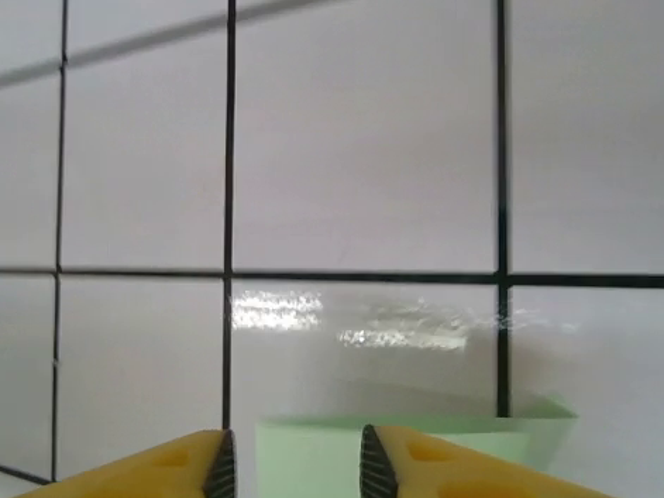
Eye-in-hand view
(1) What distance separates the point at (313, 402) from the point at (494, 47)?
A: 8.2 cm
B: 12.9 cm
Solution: B: 12.9 cm
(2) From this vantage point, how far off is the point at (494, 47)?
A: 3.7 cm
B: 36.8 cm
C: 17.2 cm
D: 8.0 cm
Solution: C: 17.2 cm
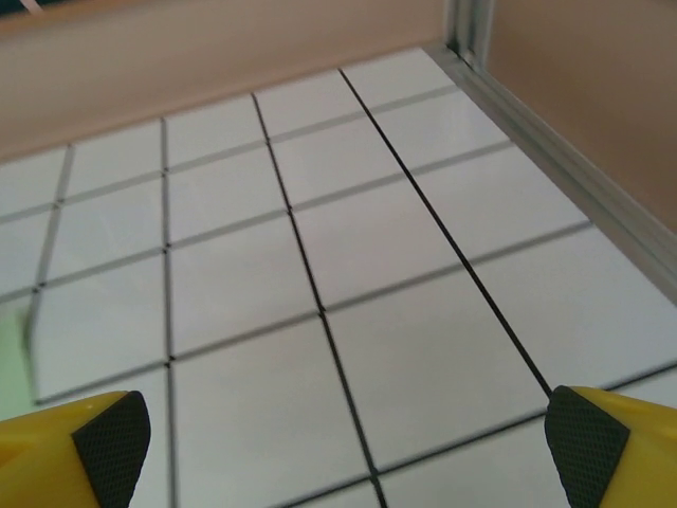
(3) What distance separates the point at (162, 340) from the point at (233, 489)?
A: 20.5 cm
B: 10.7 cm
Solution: B: 10.7 cm
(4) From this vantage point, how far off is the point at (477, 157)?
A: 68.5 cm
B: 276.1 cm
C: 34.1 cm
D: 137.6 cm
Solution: C: 34.1 cm
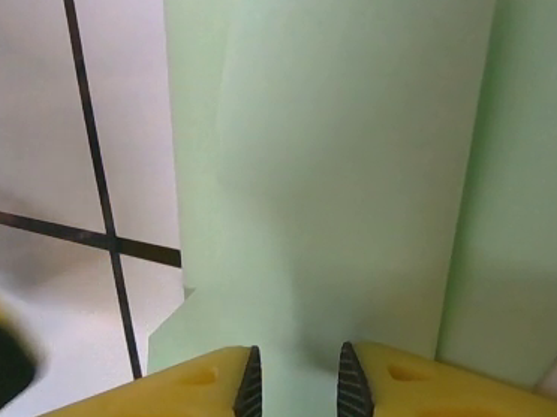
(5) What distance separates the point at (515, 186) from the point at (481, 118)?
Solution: 0.9 cm
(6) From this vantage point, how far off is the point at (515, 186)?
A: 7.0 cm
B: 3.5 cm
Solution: A: 7.0 cm
